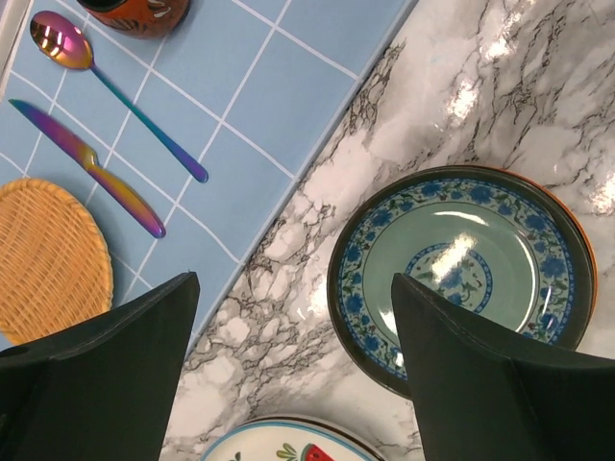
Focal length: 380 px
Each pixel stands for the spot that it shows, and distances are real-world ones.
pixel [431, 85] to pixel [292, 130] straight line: 4.0 in
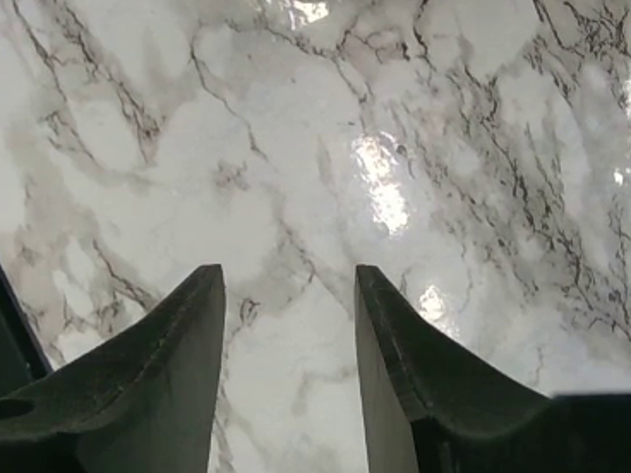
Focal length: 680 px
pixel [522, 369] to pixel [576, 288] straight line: 1.6 in
